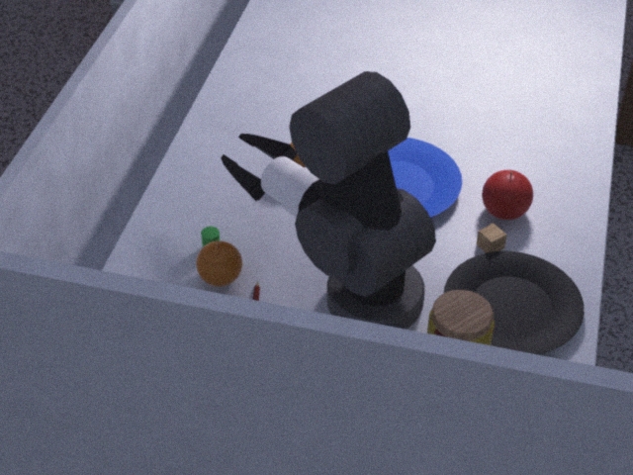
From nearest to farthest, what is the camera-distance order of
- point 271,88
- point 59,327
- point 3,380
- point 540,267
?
point 59,327 < point 3,380 < point 540,267 < point 271,88

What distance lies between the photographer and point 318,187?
4.915 ft

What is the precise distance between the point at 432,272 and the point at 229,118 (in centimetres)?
49.8

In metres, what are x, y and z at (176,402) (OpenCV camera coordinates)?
(-0.136, 0.160, 1.039)

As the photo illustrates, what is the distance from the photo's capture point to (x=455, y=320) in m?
1.393

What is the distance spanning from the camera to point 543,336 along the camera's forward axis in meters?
1.520

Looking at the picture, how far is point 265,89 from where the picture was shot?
76.72 inches

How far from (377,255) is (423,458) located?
1.520ft

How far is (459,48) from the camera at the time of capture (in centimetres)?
204.2

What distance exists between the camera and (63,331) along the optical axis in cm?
100.4

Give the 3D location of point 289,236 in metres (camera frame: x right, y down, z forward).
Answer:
(-0.043, -0.002, 1.678)

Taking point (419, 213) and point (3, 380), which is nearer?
point (3, 380)

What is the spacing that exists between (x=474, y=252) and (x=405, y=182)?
0.186 m

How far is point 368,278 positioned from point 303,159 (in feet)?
0.600

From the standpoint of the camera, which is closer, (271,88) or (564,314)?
(564,314)

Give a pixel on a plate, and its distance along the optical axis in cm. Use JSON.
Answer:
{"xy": [523, 299], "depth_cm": 157.9}

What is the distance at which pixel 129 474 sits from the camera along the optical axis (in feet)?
3.797

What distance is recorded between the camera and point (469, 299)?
4.656 ft
